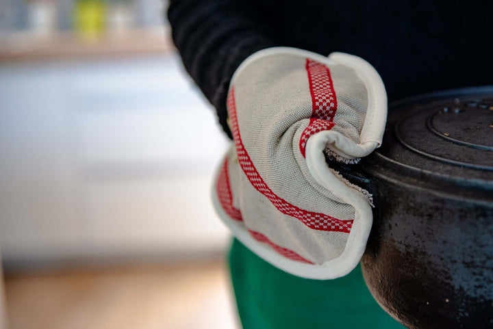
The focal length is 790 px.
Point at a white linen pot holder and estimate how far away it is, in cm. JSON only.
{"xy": [295, 162], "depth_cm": 59.1}
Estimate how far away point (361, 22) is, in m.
0.791
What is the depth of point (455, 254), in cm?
54.7
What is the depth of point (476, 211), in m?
0.526
